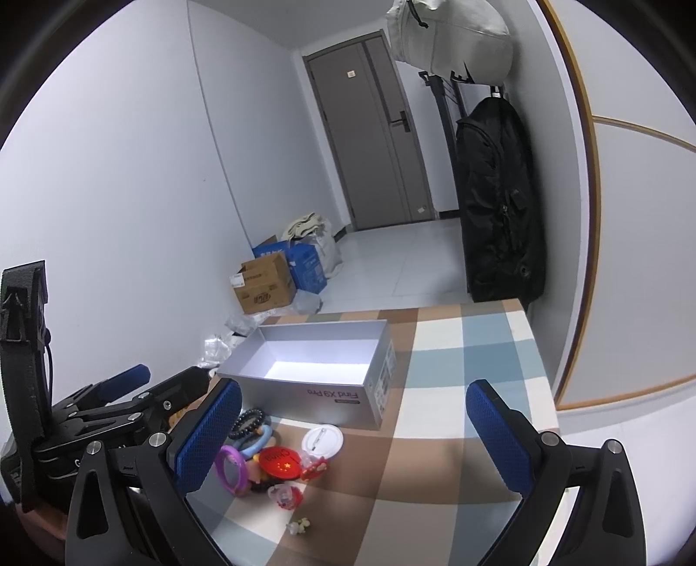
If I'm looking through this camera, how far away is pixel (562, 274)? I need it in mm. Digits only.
357

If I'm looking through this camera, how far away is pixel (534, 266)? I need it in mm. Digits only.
422

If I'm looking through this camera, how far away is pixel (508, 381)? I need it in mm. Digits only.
230

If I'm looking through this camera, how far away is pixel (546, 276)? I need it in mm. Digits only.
447

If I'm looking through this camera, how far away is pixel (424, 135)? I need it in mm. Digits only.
2027

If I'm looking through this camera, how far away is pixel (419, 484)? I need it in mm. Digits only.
170

